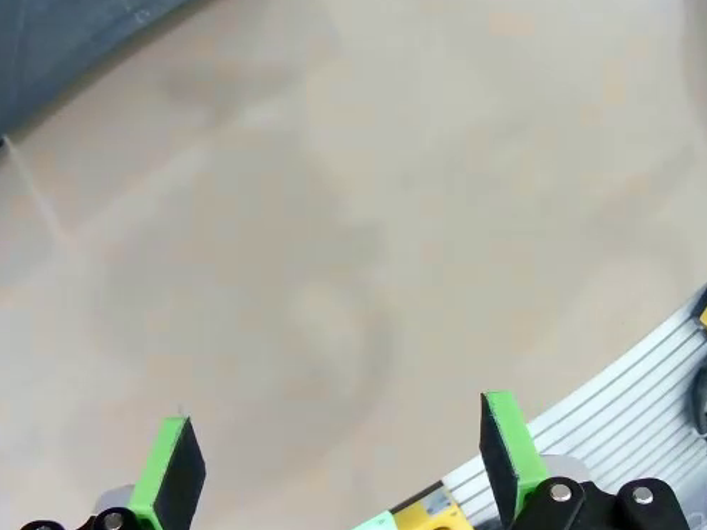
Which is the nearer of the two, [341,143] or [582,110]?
[341,143]

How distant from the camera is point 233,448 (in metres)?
0.368

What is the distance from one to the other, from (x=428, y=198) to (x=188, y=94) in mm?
173

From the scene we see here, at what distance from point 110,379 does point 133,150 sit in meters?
0.162

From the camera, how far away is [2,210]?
0.292 m

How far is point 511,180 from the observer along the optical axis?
36.0cm

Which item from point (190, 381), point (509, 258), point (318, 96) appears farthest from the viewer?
point (509, 258)

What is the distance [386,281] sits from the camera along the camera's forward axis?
359 mm

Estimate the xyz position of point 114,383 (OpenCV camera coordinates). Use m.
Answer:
(-0.171, 0.085, 0.337)

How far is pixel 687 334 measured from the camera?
61.3 cm

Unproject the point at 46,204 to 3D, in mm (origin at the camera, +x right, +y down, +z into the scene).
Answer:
(-202, -41, 299)

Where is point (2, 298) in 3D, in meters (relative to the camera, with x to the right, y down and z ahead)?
(-0.247, 0.023, 0.305)

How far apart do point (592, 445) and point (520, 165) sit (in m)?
0.457

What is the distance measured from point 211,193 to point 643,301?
373 millimetres

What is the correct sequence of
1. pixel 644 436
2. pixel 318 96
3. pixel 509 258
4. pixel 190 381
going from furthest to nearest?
pixel 644 436
pixel 509 258
pixel 190 381
pixel 318 96

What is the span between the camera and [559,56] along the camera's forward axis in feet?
1.131

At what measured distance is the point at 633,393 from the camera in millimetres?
616

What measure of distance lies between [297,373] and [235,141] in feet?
0.547

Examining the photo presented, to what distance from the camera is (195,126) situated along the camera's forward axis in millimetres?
308

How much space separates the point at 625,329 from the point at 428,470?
214 millimetres

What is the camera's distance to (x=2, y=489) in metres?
0.337

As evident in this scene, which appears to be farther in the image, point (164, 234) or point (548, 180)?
point (548, 180)

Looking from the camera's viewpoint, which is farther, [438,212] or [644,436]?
[644,436]
